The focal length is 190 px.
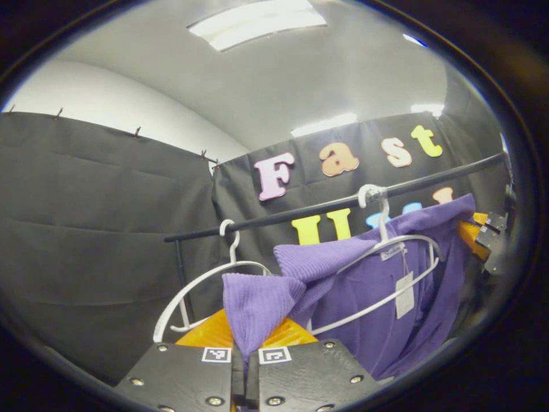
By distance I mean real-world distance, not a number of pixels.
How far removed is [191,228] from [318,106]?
2465 millimetres

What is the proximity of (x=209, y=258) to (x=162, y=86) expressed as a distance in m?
2.312

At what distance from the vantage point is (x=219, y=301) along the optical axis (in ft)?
3.230

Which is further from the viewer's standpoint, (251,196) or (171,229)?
(251,196)

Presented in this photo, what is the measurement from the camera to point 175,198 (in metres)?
1.038

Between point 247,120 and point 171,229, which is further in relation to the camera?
point 247,120

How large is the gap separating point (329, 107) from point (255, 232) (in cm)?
235.6

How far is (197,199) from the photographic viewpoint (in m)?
1.205

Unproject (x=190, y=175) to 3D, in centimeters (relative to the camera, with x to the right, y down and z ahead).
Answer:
(-61.7, -26.3, 123.1)

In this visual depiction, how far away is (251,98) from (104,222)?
7.587 ft

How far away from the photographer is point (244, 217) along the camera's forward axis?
1.234 metres

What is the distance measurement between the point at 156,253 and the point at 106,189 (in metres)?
0.483

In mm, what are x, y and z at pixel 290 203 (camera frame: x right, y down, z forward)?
(98, -18, 1117)

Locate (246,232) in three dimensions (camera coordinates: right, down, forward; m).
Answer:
(-0.176, 0.187, 1.130)

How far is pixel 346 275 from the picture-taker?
22.7cm

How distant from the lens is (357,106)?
2.159 m

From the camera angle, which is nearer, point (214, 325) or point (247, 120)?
point (214, 325)

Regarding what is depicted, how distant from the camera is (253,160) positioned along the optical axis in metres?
1.353

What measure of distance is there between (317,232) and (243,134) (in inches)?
98.97

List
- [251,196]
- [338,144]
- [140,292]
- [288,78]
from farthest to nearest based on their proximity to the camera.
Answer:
[288,78] > [251,196] > [338,144] > [140,292]

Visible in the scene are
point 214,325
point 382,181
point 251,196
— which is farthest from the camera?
point 251,196

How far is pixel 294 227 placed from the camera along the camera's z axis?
104.5 cm

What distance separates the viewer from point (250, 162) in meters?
1.360
